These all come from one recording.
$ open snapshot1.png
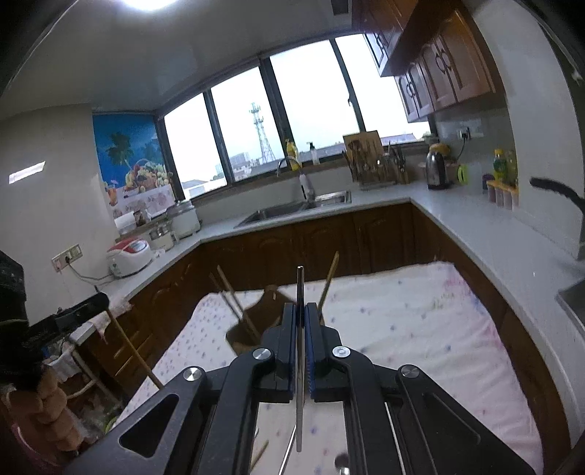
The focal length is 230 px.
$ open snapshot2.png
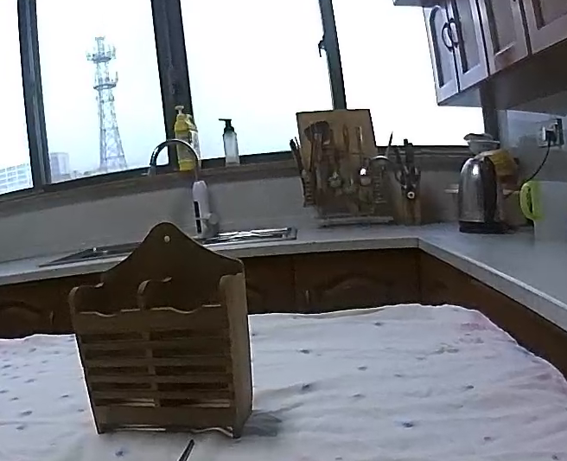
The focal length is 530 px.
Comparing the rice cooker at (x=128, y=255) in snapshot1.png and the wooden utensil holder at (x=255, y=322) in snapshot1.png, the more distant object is the rice cooker.
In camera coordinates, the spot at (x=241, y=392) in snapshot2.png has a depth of 45.9 centimeters.
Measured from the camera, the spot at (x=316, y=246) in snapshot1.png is 140.0 centimeters away.
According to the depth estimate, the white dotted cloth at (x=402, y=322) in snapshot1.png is 42.8 centimeters from the camera.
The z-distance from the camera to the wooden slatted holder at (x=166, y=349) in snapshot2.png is 44.5 centimeters.
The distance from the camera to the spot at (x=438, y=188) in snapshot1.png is 112.5 centimeters.
